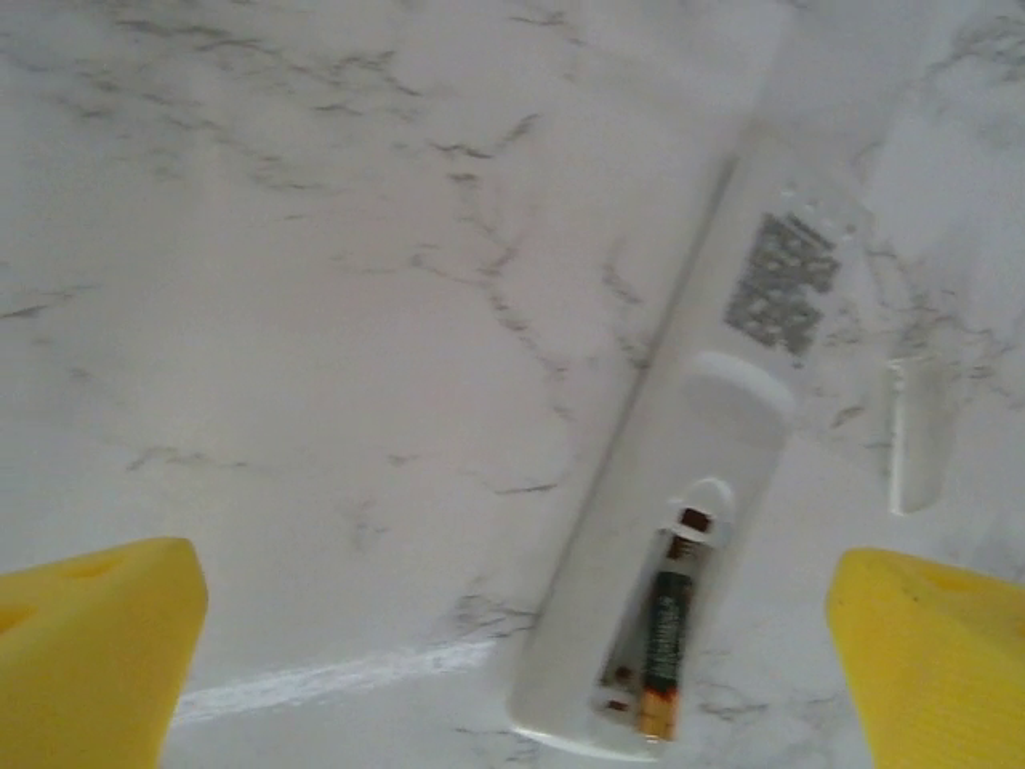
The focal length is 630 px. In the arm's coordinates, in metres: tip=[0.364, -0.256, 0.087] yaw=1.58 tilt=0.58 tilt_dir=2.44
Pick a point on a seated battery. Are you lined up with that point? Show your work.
Seated battery: pixel (662, 633)
Where the gripper would land: (405, 472)
Error right in the image: about 0.066 m
Error up in the image: about -0.046 m
Image right, in the arm's axes = (cos(yaw), sin(yaw)) = (cos(1.58), sin(1.58)) = (-0.009, 1.000)
Image up, in the arm's axes = (-sin(yaw), cos(yaw)) = (-1.000, -0.009)
Move = error right * image right + error up * image up = 0.066 * (-0.009, 1.000) + (-0.046) * (-1.000, -0.009) = (0.045, 0.066) m
Goal = tip + move = (0.364, -0.256) + (0.045, 0.066) = (0.409, -0.190) m
Length of the move = sqrt(0.045^2 + 0.066^2) = 0.080 m
Lined up (within 0.02 m)? 0.080 >= 0.02, so no
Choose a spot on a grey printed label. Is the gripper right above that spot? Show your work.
Grey printed label: pixel (785, 281)
Where the gripper would land: (405, 472)
Error right in the image: about 0.104 m
Error up in the image: about 0.052 m
Image right, in the arm's axes = (cos(yaw), sin(yaw)) = (cos(1.58), sin(1.58)) = (-0.009, 1.000)
Image up, in the arm's axes = (-sin(yaw), cos(yaw)) = (-1.000, -0.009)
Move = error right * image right + error up * image up = 0.104 * (-0.009, 1.000) + 0.052 * (-1.000, -0.009) = (-0.053, 0.104) m
Goal = tip + move = (0.364, -0.256) + (-0.053, 0.104) = (0.311, -0.152) m
Length of the move = sqrt((-0.053)^2 + 0.104^2) = 0.117 m
Lined up (within 0.02 m)? 0.117 >= 0.02, so no
